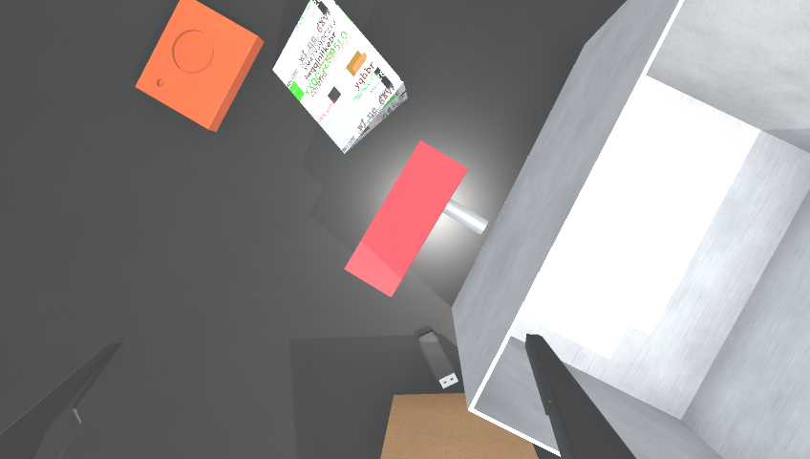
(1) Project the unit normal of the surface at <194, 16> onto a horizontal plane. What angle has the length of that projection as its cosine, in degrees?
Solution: Approximately 90 deg
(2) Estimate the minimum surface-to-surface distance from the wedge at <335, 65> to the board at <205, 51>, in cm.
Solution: Approximately 1.7 cm
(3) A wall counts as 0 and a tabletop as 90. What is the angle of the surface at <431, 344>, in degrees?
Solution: Approximately 89 deg
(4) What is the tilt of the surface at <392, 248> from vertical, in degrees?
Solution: Approximately 90 deg
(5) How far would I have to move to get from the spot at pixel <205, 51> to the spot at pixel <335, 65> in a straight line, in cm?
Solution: Approximately 11.3 cm
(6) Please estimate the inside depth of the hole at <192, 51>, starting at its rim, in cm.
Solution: Approximately 0.3 cm
